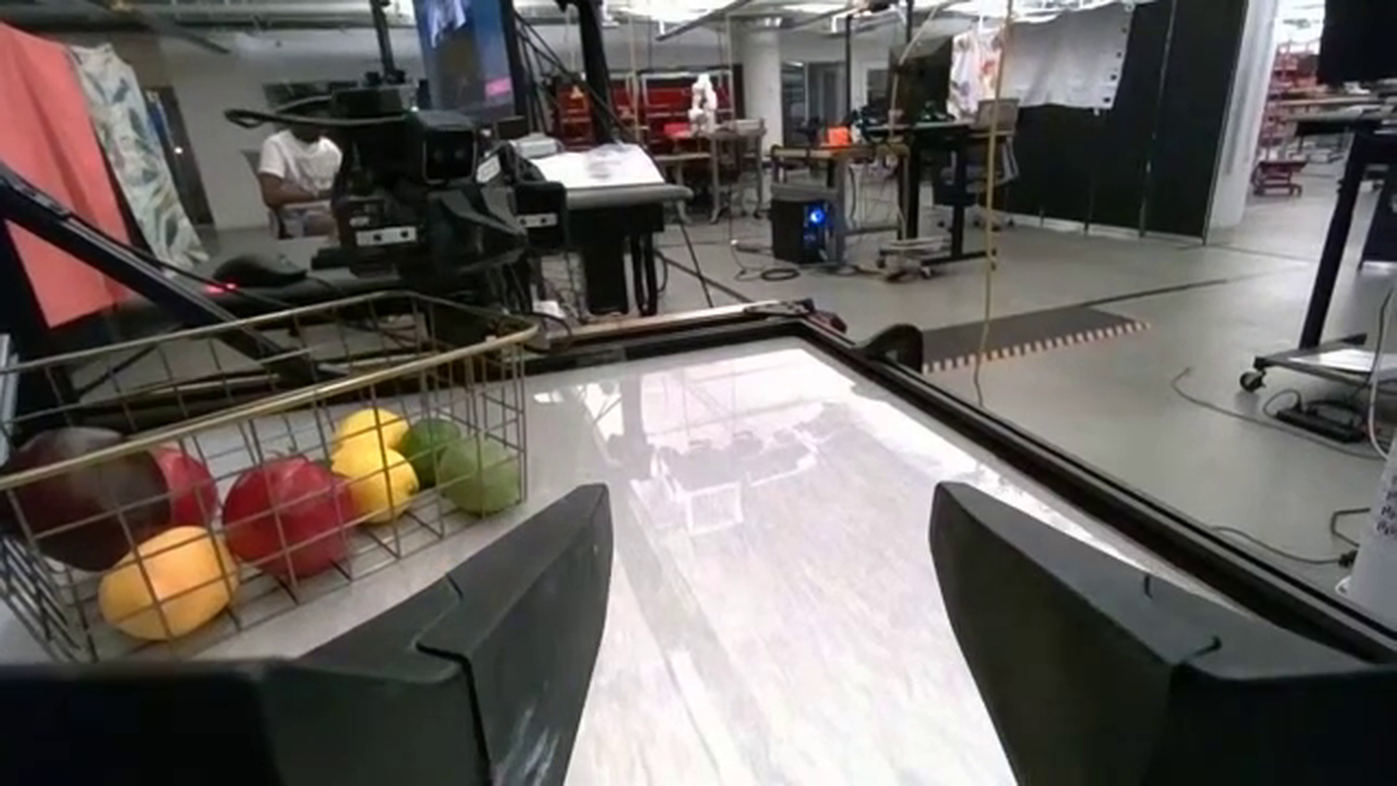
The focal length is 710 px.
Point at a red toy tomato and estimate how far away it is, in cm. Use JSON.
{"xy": [289, 505], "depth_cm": 38.5}
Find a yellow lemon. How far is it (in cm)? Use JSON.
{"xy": [380, 479], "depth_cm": 45.1}
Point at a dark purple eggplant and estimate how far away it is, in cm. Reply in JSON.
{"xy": [110, 494], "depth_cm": 35.5}
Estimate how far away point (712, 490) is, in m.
0.49
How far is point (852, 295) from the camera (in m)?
3.90
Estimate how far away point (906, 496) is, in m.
0.47
